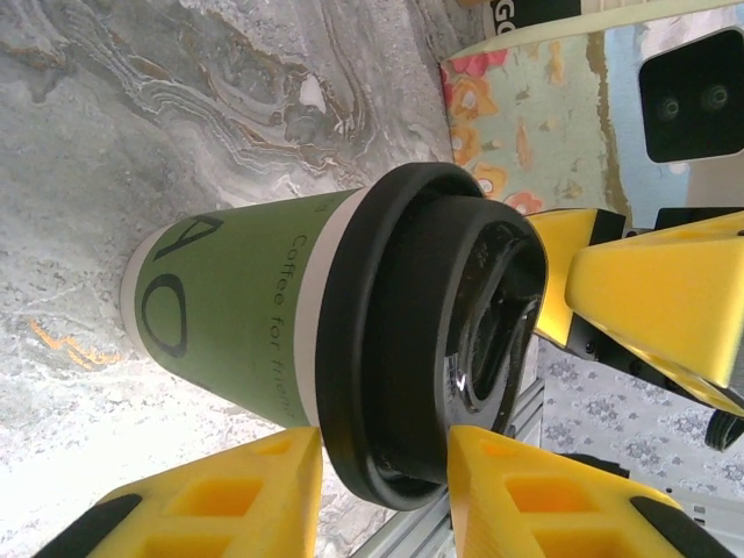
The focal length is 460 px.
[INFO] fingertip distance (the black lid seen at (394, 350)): 0.023 m
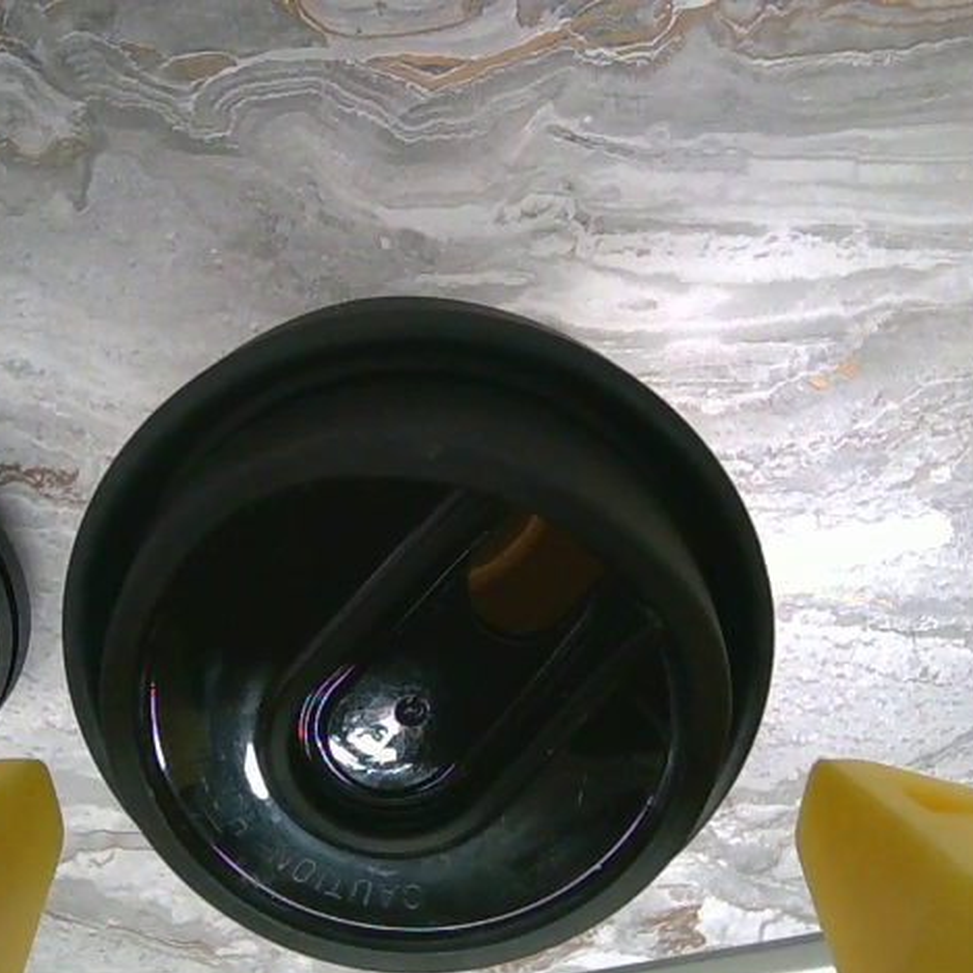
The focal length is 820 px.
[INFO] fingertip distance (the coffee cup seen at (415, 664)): 0.018 m
